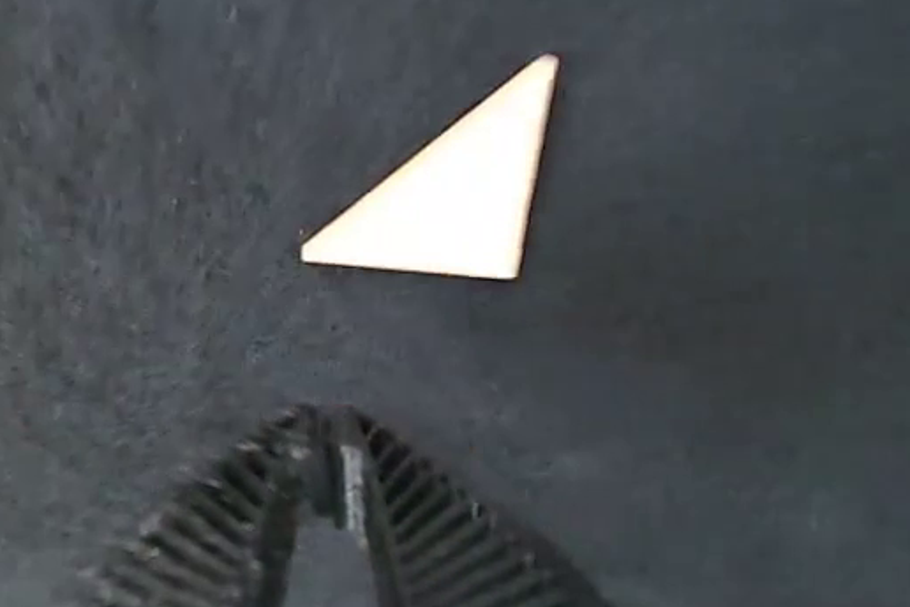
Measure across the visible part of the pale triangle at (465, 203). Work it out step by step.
Actual span ≈ 2.8 cm
Edges: (422, 149), (520, 272)
Span in the image = √((520 − 422)² + (272 − 149)²) = 157 px
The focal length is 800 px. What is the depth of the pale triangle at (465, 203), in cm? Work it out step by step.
Distance from the camera = focal length × actual span / span in the image = 800 × 2.8 / 157 = 14.3 cm
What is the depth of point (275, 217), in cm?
13.8
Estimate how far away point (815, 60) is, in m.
0.127
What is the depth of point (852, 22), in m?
0.125
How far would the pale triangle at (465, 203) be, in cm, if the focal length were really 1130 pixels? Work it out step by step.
Distance from the camera = focal length × actual span / span in the image = 1130 × 2.8 / 157 = 20.2 cm
